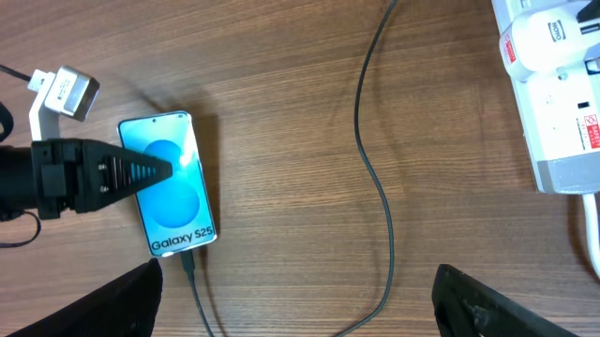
Camera-to-point at (82, 118) range? Roughly is fine.
About 0.30 m
The point at (397, 303) is how far from the camera? Roughly is fine.
About 0.30 m
Length of the straight line joining the point at (397, 303) and the point at (488, 162)? Roughly is fine.
About 0.16 m
I want the one farther from the camera, the point at (232, 285) or the point at (488, 162).
The point at (232, 285)
Checking: how far is the point at (80, 292) from my camera right now? Roughly is fine.
About 0.39 m
which one closer to camera, the point at (377, 274) or the point at (224, 13)?
The point at (377, 274)
